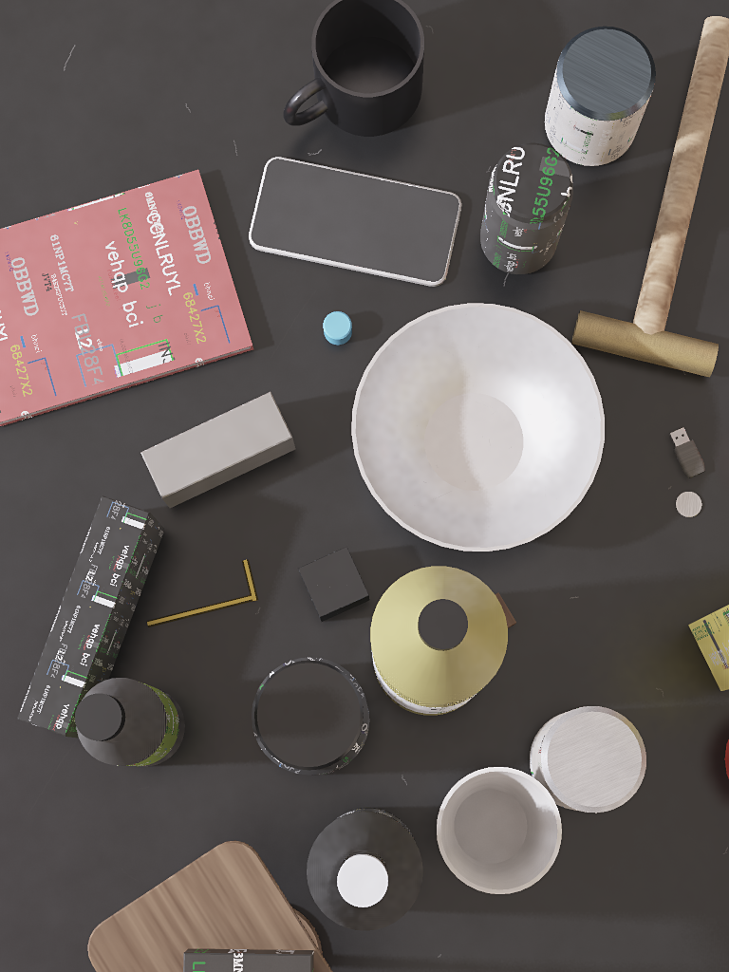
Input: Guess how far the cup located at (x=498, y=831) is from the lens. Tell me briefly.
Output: The cup located at (x=498, y=831) is at a depth of 1.36m.
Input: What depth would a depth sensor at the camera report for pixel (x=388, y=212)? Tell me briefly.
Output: The estimated depth of pixel (x=388, y=212) from the camera is 1.43m.
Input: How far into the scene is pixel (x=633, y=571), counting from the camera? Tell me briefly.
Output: The range from the camera to pixel (x=633, y=571) is 1.40m.
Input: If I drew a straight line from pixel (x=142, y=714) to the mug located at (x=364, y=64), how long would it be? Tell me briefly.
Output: The Euclidean distance from pixel (x=142, y=714) to the mug located at (x=364, y=64) measures 0.57m.
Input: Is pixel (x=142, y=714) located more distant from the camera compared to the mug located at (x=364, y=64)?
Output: No
